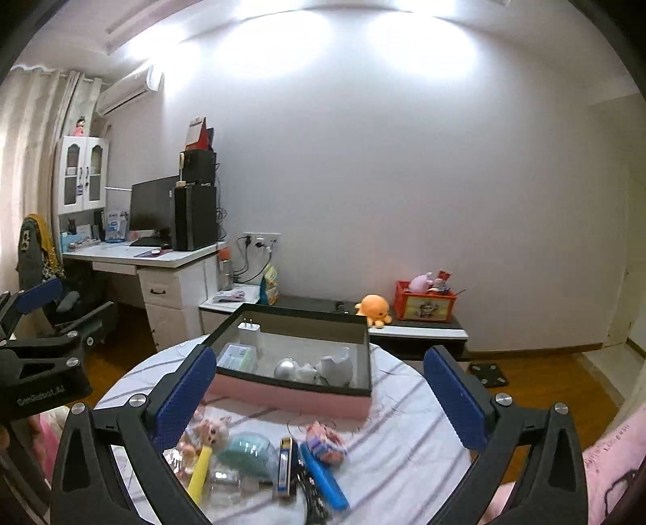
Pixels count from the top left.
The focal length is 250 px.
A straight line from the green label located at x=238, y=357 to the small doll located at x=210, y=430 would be 16.1 centimeters long.
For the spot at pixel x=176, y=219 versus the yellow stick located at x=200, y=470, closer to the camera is the yellow stick located at x=200, y=470.
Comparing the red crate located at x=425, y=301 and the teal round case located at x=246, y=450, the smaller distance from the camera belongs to the teal round case.
